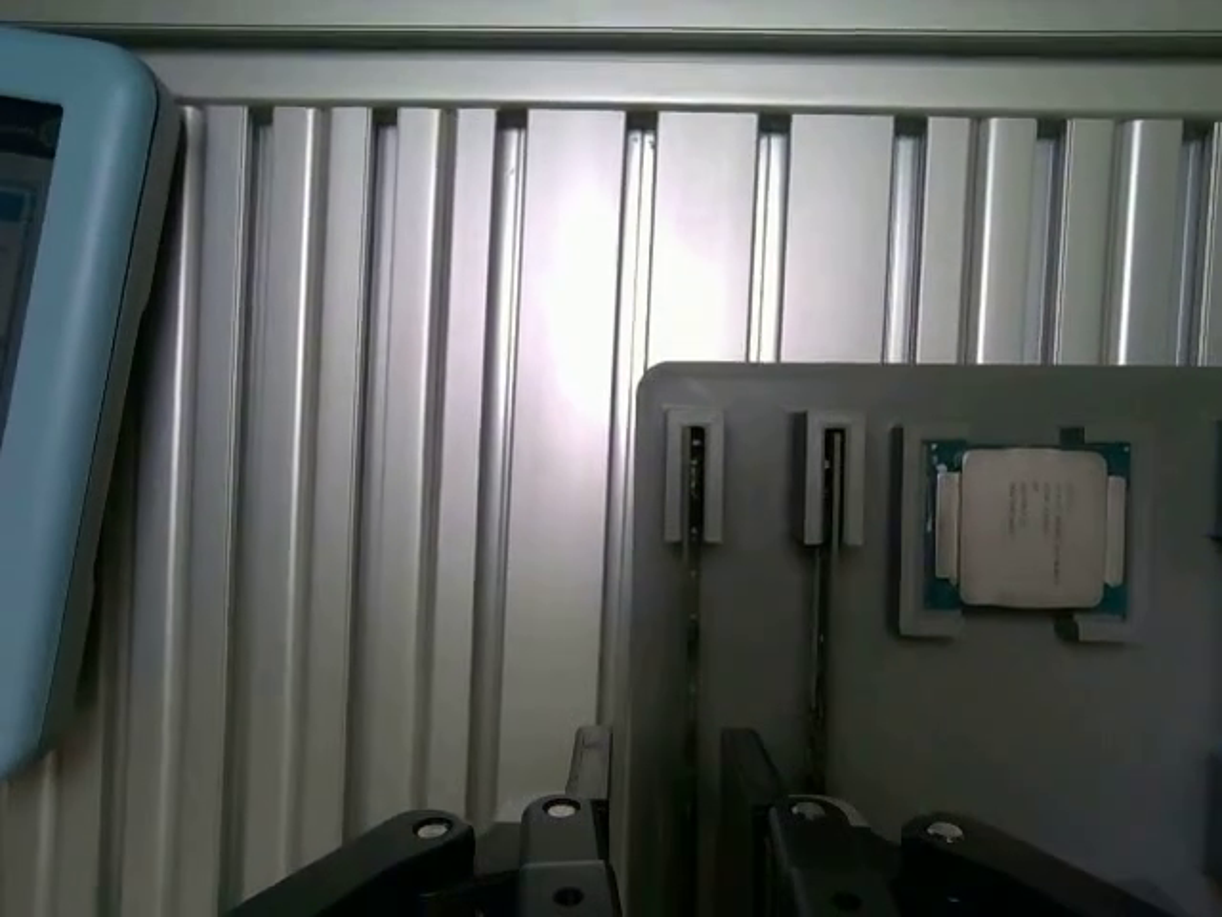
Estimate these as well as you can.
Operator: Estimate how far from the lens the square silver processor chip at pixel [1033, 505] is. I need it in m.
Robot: Roughly 0.198 m
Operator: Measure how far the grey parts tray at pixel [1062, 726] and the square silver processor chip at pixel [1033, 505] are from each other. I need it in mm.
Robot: Roughly 66 mm
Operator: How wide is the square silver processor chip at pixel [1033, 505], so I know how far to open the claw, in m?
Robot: Roughly 0.039 m
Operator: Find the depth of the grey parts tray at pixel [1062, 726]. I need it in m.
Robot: Roughly 0.210 m
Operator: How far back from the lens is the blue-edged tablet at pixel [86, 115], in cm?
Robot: Roughly 19.8 cm
